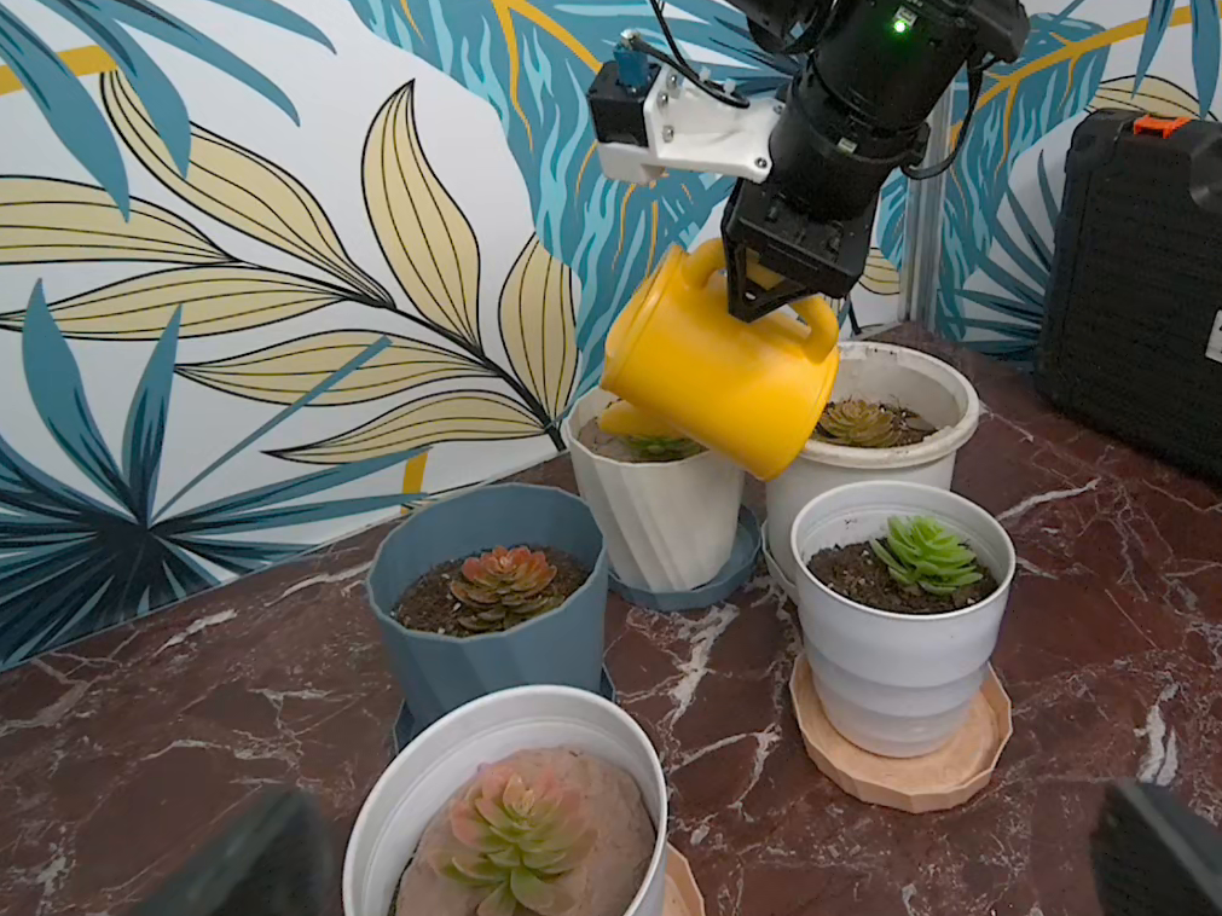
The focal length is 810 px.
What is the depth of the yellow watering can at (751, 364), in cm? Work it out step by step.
Physical size ≈ 12.4 cm
Edges: (633, 298), (824, 405)
Size in pixels = √((824 - 633)² + (405 - 298)²) = 219 px
Depth = focal length × physical size / size in pixels = 810 × 12.4 / 219 = 45.9 cm
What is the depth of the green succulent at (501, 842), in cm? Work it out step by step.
Physical size ≈ 5.4 cm
Edges: (449, 824), (571, 868)
Size in pixels = √((571 - 449)² + (868 - 824)²) = 130 px
Depth = focal length × physical size / size in pixels = 810 × 5.4 / 130 = 33.6 cm
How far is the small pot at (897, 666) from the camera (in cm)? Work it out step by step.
Physical size ≈ 11.1 cm
Edges: (795, 592), (994, 642)
Size in pixels = √((994 - 795)² + (642 - 592)²) = 205 px
Depth = focal length × physical size / size in pixels = 810 × 11.1 / 205 = 43.9 cm
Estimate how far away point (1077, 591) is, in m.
0.622
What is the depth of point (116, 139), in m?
0.551
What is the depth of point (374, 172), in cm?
65.8
